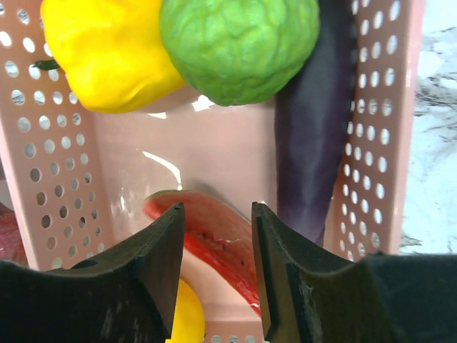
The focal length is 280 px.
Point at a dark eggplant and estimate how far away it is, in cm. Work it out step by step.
Pixel: (313, 103)
Edges: (275, 115), (347, 124)
Size in the image = √((347 − 275)² + (124 − 115)²) = 73 px
Actual size ≈ 4.5 cm
Depth = focal length × actual size / size in the image = 280 × 4.5 / 73 = 17.3 cm
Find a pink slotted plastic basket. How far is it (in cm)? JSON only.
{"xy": [81, 168], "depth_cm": 20.6}
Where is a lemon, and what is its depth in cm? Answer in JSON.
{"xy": [189, 316], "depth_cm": 20.8}
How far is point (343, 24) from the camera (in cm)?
16.0
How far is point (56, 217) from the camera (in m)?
0.179
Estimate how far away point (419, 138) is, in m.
0.212
